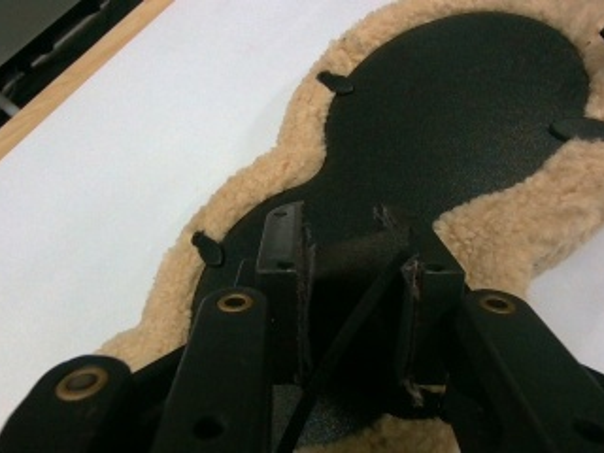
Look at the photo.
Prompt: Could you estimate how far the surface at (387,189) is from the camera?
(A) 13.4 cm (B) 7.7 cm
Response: (A)

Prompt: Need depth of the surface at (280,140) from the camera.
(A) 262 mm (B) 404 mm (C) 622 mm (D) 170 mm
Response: (D)

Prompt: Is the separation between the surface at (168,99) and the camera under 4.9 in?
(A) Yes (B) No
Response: (B)

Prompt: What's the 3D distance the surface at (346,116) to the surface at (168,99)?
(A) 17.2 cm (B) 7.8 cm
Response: (A)

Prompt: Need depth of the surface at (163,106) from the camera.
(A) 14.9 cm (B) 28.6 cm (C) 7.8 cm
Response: (B)

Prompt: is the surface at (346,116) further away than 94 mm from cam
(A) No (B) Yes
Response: (B)

